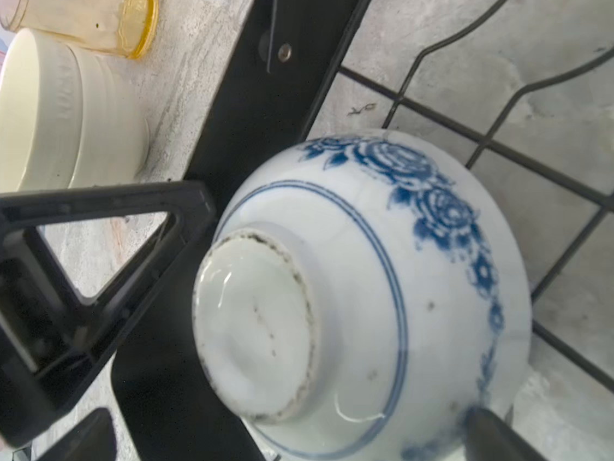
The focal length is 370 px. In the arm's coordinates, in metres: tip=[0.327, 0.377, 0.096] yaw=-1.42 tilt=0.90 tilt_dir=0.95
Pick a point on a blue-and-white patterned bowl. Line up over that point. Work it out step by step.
Blue-and-white patterned bowl: pixel (361, 288)
Where the gripper would land: (413, 364)
Offset right in the picture ≈ 0.021 m, after correcting for the viewing angle (in raw pixels, the point is left of the landing spot)
Offset up in the picture ≈ 0.034 m
Picture right, in the arm's axes = (cos(yaw), sin(yaw)) = (cos(-1.42), sin(-1.42)) = (0.150, -0.989)
Picture up, in the arm's axes = (-sin(yaw), cos(yaw)) = (0.989, 0.150)
Move = offset right · picture right + offset up · picture up = 0.021 · (0.150, -0.989) + 0.034 · (0.989, 0.150) = (0.037, -0.016) m
Goal = tip + move = (0.327, 0.377) + (0.037, -0.016) = (0.364, 0.361) m
Length of the move = √(0.037² + (-0.016)²) = 0.040 m
Lined up before moving (within 0.02 m)? 0.040 ≥ 0.02, so no
